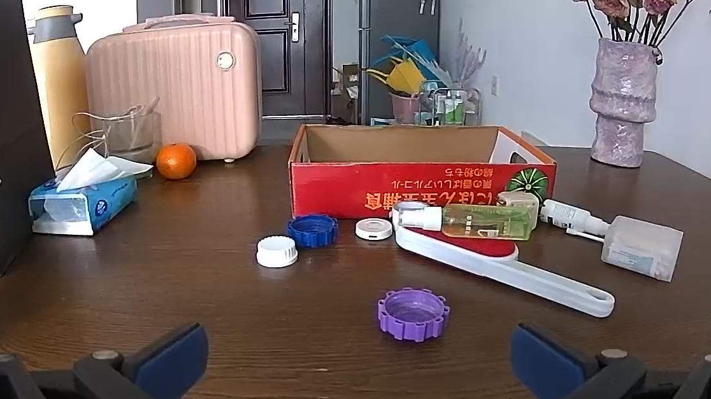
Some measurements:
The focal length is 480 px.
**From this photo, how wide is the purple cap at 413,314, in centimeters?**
Approx. 5.5 cm

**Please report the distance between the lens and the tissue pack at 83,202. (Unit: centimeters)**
Approx. 50.2 cm

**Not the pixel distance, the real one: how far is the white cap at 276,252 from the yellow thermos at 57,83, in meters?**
Approx. 0.588 m

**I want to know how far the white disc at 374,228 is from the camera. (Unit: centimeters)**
Approx. 53.2 cm

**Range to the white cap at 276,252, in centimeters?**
Approx. 46.5 cm

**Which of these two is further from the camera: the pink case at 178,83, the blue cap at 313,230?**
The pink case

